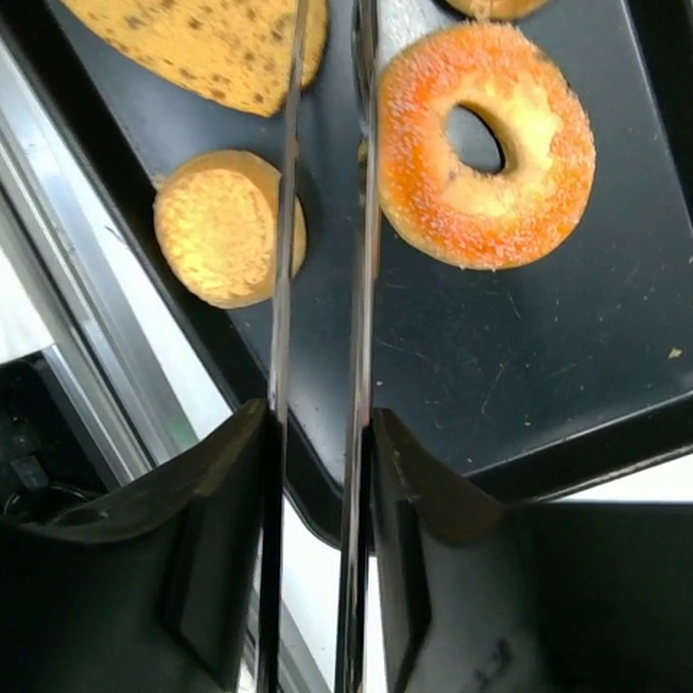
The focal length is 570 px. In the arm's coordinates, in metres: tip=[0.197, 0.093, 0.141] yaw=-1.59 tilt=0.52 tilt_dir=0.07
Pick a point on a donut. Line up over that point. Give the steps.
Donut: at (474, 220)
Where the gripper would land: (344, 290)
Offset right in the picture ~ 0.052 m
Offset up in the picture ~ 0.039 m
Picture right, in the arm's axes = (cos(yaw), sin(yaw)) = (cos(-1.59), sin(-1.59)) = (-0.019, -1.000)
Picture up, in the arm's axes = (-sin(yaw), cos(yaw)) = (1.000, -0.019)
Move = offset right * picture right + offset up * picture up = 0.052 * (-0.019, -1.000) + 0.039 * (1.000, -0.019) = (0.038, -0.053) m
Goal = tip + move = (0.197, 0.093) + (0.038, -0.053) = (0.235, 0.040) m
Distance to move = sqrt(0.038**2 + (-0.053)**2) = 0.065 m
Already lined up (within 0.02 m)? 0.065 >= 0.02, so no
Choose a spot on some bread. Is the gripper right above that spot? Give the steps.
Bread: at (223, 49)
Where the gripper would land: (344, 290)
Offset right in the picture ~ -0.045 m
Offset up in the picture ~ 0.099 m
Picture right, in the arm's axes = (cos(yaw), sin(yaw)) = (cos(-1.59), sin(-1.59)) = (-0.019, -1.000)
Picture up, in the arm's axes = (-sin(yaw), cos(yaw)) = (1.000, -0.019)
Move = offset right * picture right + offset up * picture up = -0.045 * (-0.019, -1.000) + 0.099 * (1.000, -0.019) = (0.100, 0.043) m
Goal = tip + move = (0.197, 0.093) + (0.100, 0.043) = (0.297, 0.136) m
Distance to move = sqrt(0.100**2 + 0.043**2) = 0.109 m
Lined up (within 0.02 m)? 0.109 >= 0.02, so no
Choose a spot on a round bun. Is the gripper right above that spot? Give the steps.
Round bun: at (217, 202)
Where the gripper would land: (344, 290)
Offset right in the picture ~ -0.048 m
Offset up in the picture ~ 0.044 m
Picture right, in the arm's axes = (cos(yaw), sin(yaw)) = (cos(-1.59), sin(-1.59)) = (-0.019, -1.000)
Picture up, in the arm's axes = (-sin(yaw), cos(yaw)) = (1.000, -0.019)
Move = offset right * picture right + offset up * picture up = -0.048 * (-0.019, -1.000) + 0.044 * (1.000, -0.019) = (0.045, 0.047) m
Goal = tip + move = (0.197, 0.093) + (0.045, 0.047) = (0.242, 0.140) m
Distance to move = sqrt(0.045**2 + 0.047**2) = 0.065 m
Lined up (within 0.02 m)? 0.065 >= 0.02, so no
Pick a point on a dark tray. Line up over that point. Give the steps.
Dark tray: at (576, 368)
Where the gripper would land: (344, 290)
Offset right in the picture ~ 0.115 m
Offset up in the picture ~ -0.037 m
Picture right, in the arm's axes = (cos(yaw), sin(yaw)) = (cos(-1.59), sin(-1.59)) = (-0.019, -1.000)
Picture up, in the arm's axes = (-sin(yaw), cos(yaw)) = (1.000, -0.019)
Move = offset right * picture right + offset up * picture up = 0.115 * (-0.019, -1.000) + (-0.037) * (1.000, -0.019) = (-0.039, -0.114) m
Goal = tip + move = (0.197, 0.093) + (-0.039, -0.114) = (0.158, -0.021) m
Distance to move = sqrt((-0.039)**2 + (-0.114)**2) = 0.120 m
Already lined up (within 0.02 m)? 0.120 >= 0.02, so no
